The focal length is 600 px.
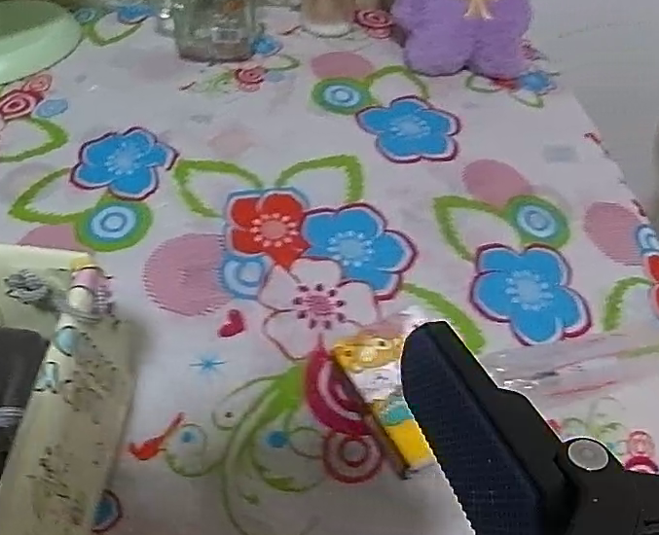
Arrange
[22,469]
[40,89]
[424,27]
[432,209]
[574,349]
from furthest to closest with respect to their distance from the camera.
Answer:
[424,27] → [40,89] → [432,209] → [574,349] → [22,469]

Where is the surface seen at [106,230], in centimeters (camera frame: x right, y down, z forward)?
(-13.8, -2.2, 35.6)

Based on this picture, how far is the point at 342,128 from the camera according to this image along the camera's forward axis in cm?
45.4

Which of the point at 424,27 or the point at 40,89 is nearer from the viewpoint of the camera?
the point at 40,89

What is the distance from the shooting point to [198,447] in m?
0.27

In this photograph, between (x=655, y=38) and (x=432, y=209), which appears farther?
(x=655, y=38)

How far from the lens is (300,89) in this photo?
490 millimetres

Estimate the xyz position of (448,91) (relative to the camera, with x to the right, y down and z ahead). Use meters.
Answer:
(0.109, -0.148, 0.509)

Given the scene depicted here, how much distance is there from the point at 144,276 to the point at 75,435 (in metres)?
0.16

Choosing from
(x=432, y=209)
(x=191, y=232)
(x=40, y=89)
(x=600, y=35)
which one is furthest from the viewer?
(x=600, y=35)

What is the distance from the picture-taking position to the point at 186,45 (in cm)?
49.8

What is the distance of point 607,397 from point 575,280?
3.38 inches

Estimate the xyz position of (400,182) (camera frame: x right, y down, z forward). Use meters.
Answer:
(0.050, -0.057, 0.414)

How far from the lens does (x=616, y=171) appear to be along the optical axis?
45.1 centimetres

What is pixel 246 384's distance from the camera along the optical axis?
0.969 feet

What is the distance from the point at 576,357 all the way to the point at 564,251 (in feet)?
0.38

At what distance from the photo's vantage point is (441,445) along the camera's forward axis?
4.24 inches

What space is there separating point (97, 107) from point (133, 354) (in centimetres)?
24.8

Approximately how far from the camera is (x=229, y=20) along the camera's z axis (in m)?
0.48

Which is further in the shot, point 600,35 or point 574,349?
point 600,35

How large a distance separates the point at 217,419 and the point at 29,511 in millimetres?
133

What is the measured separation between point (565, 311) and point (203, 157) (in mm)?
268

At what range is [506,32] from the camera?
1.655ft
